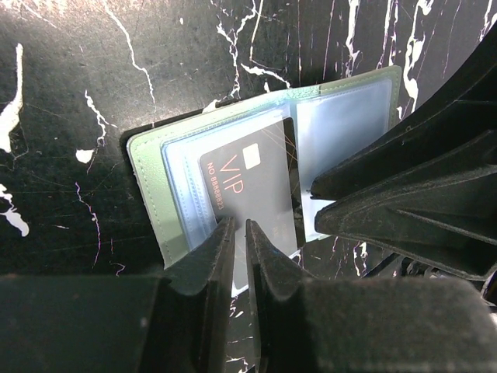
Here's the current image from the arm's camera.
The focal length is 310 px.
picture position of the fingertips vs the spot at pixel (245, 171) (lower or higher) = lower
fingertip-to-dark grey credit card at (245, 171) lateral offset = right: 3 mm
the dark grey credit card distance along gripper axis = 23 mm
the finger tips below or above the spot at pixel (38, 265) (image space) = above
